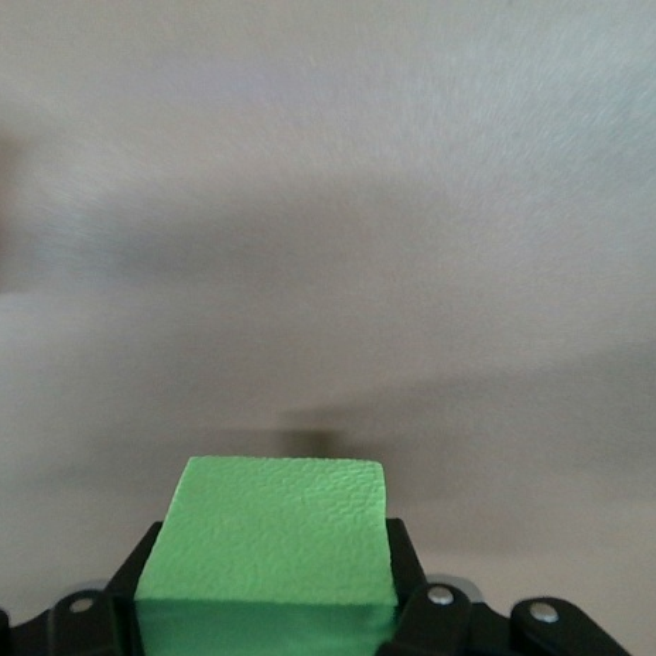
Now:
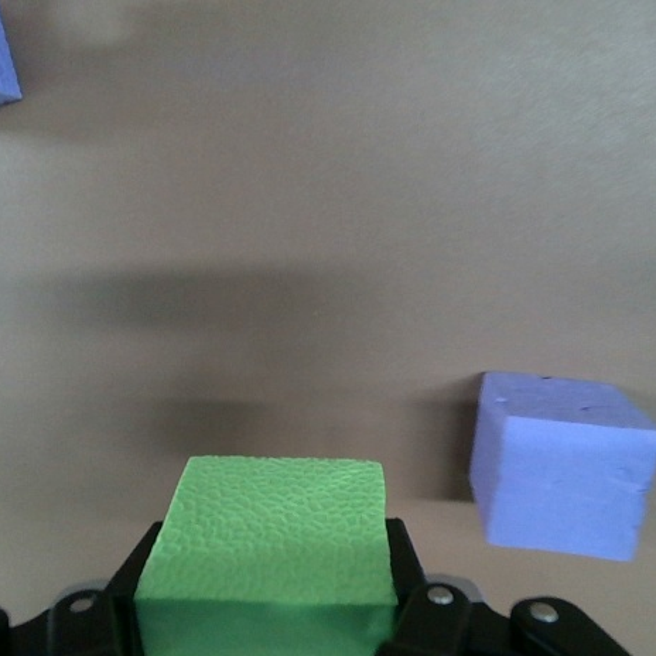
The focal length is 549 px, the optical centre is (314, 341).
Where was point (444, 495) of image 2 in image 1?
out of view
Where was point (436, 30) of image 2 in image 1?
[62, 528]
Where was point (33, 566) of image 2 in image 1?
out of view
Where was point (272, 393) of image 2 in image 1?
out of view
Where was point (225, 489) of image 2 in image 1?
moved
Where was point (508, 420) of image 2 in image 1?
out of view
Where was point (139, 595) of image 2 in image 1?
on the gripper
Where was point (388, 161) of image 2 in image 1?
hidden
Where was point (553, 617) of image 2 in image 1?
on the gripper
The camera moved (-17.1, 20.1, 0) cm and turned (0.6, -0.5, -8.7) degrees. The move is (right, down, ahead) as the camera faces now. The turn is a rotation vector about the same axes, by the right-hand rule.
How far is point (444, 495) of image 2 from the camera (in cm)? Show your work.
Match in image 1: out of view, so can't triangulate
Depth ≈ 28.9 cm
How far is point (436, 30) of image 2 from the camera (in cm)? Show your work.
Match in image 1: (62, 528)
Lens distortion: small
With the camera's turn undone = (62, 528) rotated by (-0.6, 0.5, 8.7) degrees = (41, 494)
Disparity in y = 494 − 30 = 464 px
Pixels from centre = 494 − 341 = 153 px
Depth = (focal length × move down − pixels from centre × move ahead) / disparity = (549 × 20.1 − 153 × 0) / 464 = (11034.9 − 0) / 464 = 11034.9 / 464 = 23.8 cm
